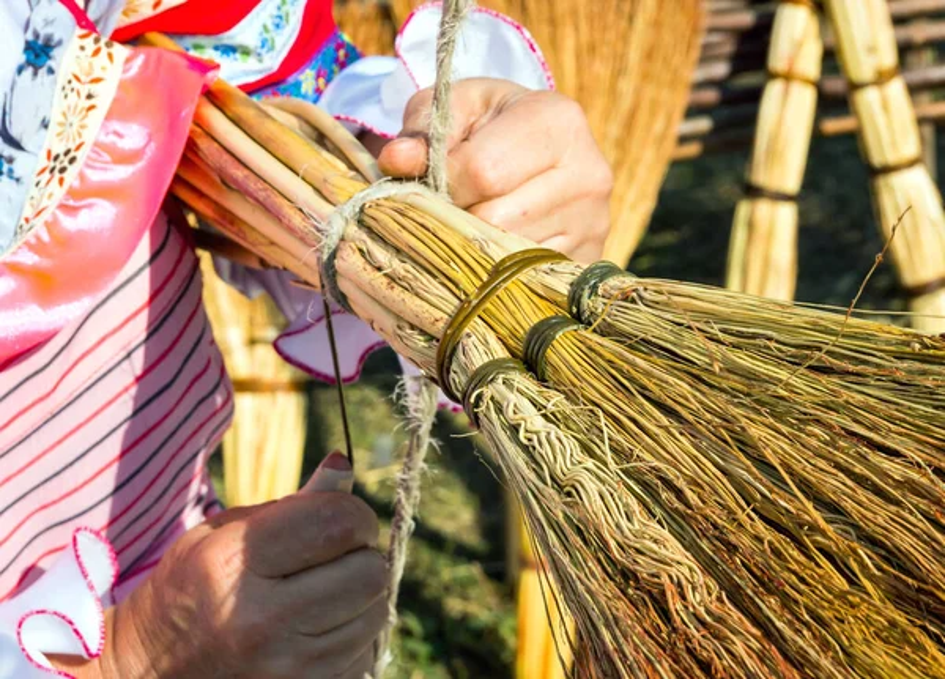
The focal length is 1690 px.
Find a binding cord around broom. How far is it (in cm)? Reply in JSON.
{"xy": [482, 301], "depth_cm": 65.9}
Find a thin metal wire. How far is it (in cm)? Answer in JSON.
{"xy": [339, 383], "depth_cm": 78.8}
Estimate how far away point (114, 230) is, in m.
0.757
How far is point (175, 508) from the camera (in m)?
0.890
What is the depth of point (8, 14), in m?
0.713
